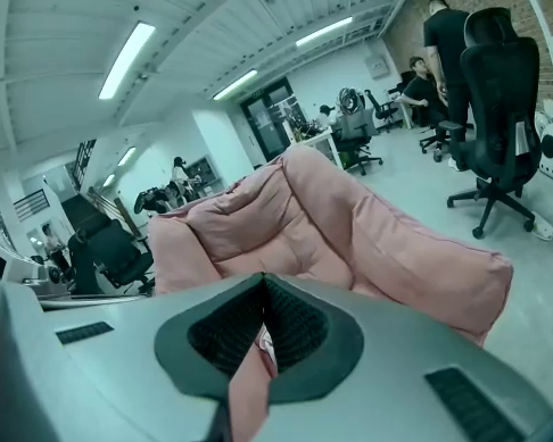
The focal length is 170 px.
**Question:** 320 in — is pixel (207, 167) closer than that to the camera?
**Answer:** yes

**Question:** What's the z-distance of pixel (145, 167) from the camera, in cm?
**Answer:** 390.9 cm

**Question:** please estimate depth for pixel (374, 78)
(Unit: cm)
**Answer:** 318.7 cm

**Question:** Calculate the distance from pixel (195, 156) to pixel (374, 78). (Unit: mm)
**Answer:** 4966 mm

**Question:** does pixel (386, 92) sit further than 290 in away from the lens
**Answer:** no

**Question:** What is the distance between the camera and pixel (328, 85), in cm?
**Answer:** 356.4 cm

